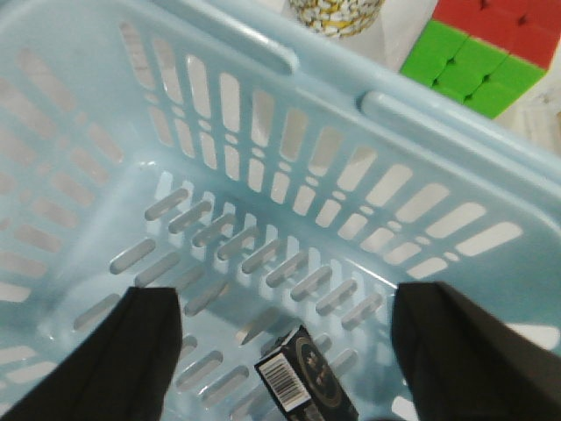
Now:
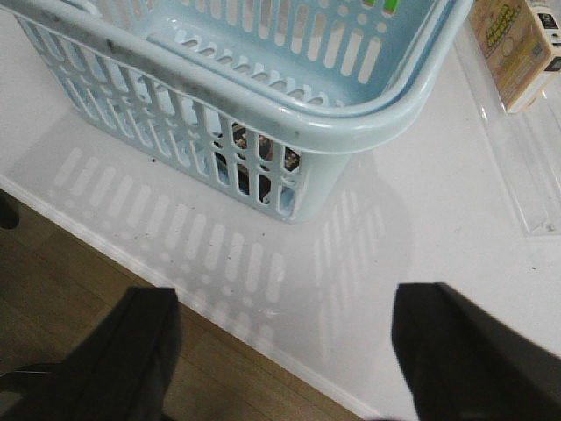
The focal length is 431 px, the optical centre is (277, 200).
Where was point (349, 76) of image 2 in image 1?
[394, 266]
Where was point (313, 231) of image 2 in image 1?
out of view
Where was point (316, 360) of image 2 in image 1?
out of view
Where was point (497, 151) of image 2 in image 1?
out of view
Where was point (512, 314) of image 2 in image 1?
out of view
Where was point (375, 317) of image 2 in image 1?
out of view
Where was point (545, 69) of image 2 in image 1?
out of view
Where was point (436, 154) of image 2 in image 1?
hidden
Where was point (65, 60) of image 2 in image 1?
out of view
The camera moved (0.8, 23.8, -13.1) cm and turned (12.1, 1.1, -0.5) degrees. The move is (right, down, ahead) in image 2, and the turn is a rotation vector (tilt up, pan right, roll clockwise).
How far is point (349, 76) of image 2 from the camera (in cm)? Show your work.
In image 1: (394, 266)
Lens distortion: small
Corrected for the turn = (394, 266) rotated by (-12.1, -1.1, 0.5) degrees = (391, 364)
Disparity in y = 364 − 76 = 288 px
Pixels from centre = 364 − 200 = 164 px
Depth = (focal length × move down − pixels from centre × move ahead) / disparity = (431 × 23.8 − 164 × (-13.1)) / 288 = (10257.8 − (-2148.4)) / 288 = 12406.2 / 288 = 43.1 cm
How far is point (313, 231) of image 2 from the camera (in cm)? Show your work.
In image 1: out of view, so can't triangulate
Depth by eye ≈ 38.3 cm
